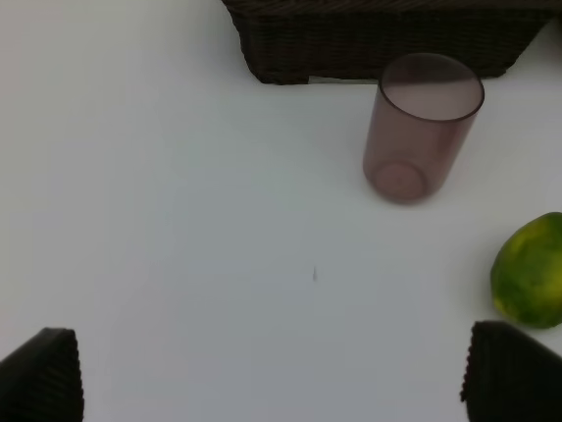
If the green fruit at (531, 272) were slid left in the camera's view with the gripper held still, would the two get closer?
Yes.
If a line-scan sensor read this frame column by column starting from the left edge, which would it capture first, the green fruit at (531, 272) or the translucent pink cup?
The translucent pink cup.
If pixel rows were numbered from the bottom of the photo upward, which of the green fruit at (531, 272) or the translucent pink cup would sit on a higher-numbered row?
The translucent pink cup.
If this image is rotated 90 degrees clockwise, would the translucent pink cup end up above or below the gripper?
Below.
